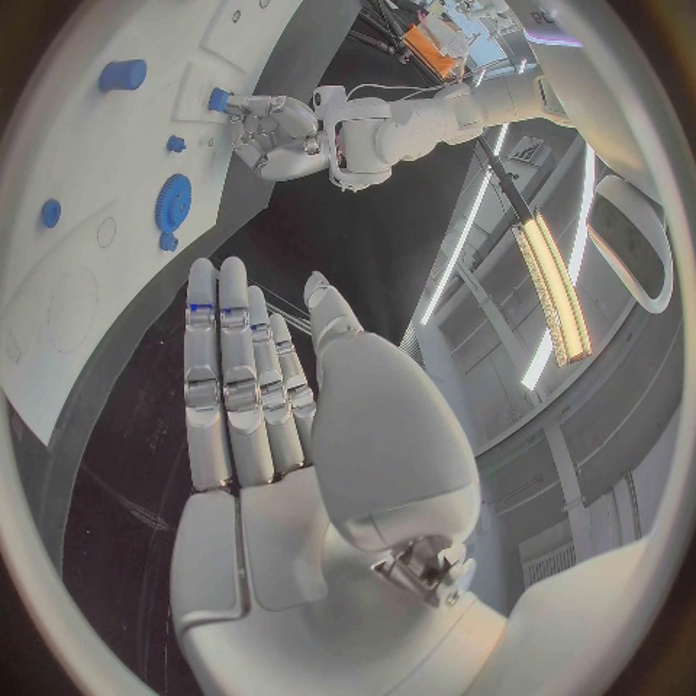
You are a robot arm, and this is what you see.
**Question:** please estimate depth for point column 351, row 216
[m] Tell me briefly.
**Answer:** Along the camera's viewing axis, point column 351, row 216 is 1.082 metres out.

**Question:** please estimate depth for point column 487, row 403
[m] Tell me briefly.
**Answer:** Along the camera's viewing axis, point column 487, row 403 is 2.181 metres out.

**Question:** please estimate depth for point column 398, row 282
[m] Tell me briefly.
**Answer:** Along the camera's viewing axis, point column 398, row 282 is 1.324 metres out.

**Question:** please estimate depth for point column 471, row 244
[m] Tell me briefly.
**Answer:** Along the camera's viewing axis, point column 471, row 244 is 2.615 metres out.

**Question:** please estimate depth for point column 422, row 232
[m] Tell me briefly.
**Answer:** Along the camera's viewing axis, point column 422, row 232 is 1.221 metres out.

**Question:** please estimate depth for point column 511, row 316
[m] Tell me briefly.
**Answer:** Along the camera's viewing axis, point column 511, row 316 is 2.110 metres out.

